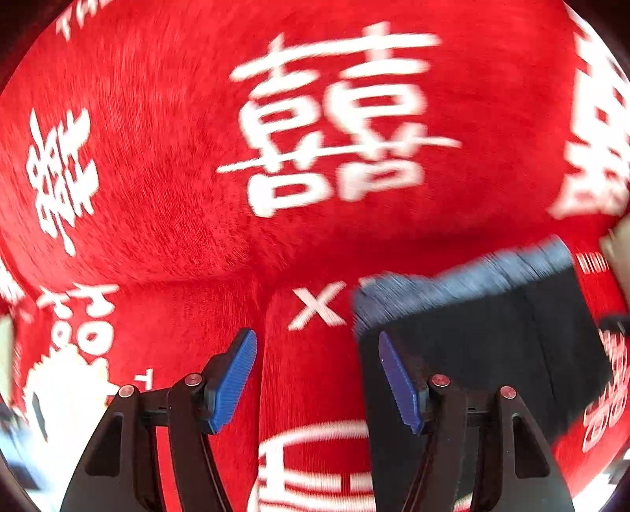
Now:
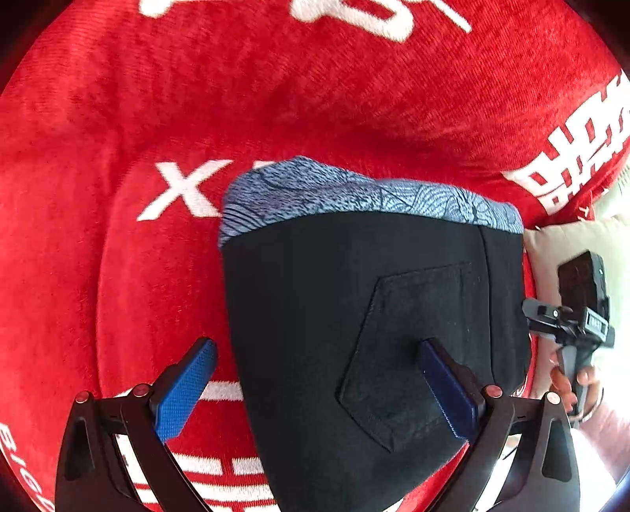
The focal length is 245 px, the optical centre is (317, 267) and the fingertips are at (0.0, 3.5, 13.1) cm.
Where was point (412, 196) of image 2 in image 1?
[457, 288]
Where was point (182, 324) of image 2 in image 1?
[325, 393]
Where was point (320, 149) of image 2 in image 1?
[401, 260]
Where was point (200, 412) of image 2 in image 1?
[332, 446]
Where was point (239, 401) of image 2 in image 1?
[364, 439]
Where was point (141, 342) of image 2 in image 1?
[295, 406]
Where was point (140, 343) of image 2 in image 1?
[295, 407]
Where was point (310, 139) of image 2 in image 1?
[392, 255]
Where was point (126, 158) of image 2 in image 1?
[270, 288]
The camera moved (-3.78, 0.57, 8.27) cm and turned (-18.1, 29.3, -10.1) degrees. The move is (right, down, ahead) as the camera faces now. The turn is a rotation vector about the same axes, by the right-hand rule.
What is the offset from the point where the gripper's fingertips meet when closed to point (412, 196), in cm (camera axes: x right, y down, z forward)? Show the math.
Same point in image 1: (457, 288)
Lens distortion: too large to triangulate
Depth: about 12.6 cm
Right of the camera: about 5.3 cm
Down from the camera: about -4.0 cm
Offset = (right, down, depth) - fingertips = (5.3, -4.0, 12.6) - (0.0, 3.5, 13.1) = (5.3, -7.5, -0.5) cm
Between the fingers? no
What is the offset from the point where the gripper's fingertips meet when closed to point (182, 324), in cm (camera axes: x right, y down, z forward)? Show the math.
Same point in image 1: (325, 393)
Lens distortion: too large to triangulate
Depth: about 13.5 cm
Right of the camera: about -8.6 cm
Down from the camera: about 3.6 cm
Offset = (right, down, depth) - fingertips = (-8.6, 3.6, 13.5) - (0.0, 3.5, 13.1) = (-8.6, 0.1, 0.4) cm
Between the fingers? no
